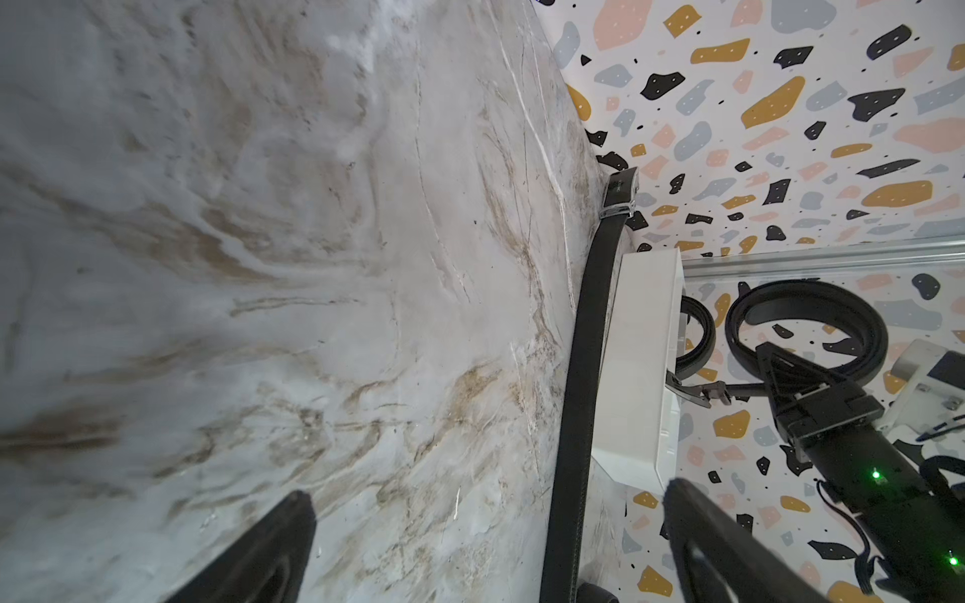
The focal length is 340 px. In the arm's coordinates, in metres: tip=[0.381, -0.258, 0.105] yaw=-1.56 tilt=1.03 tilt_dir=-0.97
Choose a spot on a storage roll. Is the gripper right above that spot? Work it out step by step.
Storage roll: pixel (591, 367)
Where the gripper would land: (311, 442)
Error right in the picture ≈ 0.292 m
Error up in the picture ≈ 0.004 m
Picture right, in the arm's axes = (cos(yaw), sin(yaw)) = (cos(-1.56), sin(-1.56)) = (0.011, -1.000)
Picture up, in the arm's axes = (-sin(yaw), cos(yaw)) = (1.000, 0.011)
Move = error right × picture right + error up × picture up = 0.292 × (0.011, -1.000) + 0.004 × (1.000, 0.011) = (0.007, -0.292) m
Target = tip + move = (0.381, -0.258) + (0.007, -0.292) = (0.388, -0.550) m
Length of the move = √(0.007² + (-0.292)²) = 0.292 m
Lined up (within 0.02 m)? 0.292 ≥ 0.02, so no
